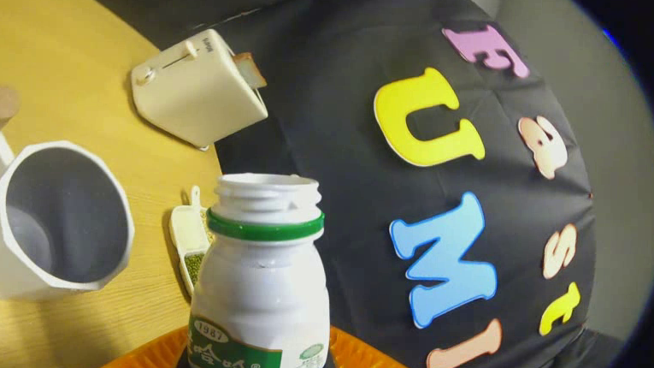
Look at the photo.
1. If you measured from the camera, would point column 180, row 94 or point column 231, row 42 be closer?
point column 180, row 94
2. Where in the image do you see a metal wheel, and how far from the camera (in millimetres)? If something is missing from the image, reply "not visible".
not visible
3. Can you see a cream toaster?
yes
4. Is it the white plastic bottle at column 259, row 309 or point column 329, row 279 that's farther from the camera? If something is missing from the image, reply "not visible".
point column 329, row 279
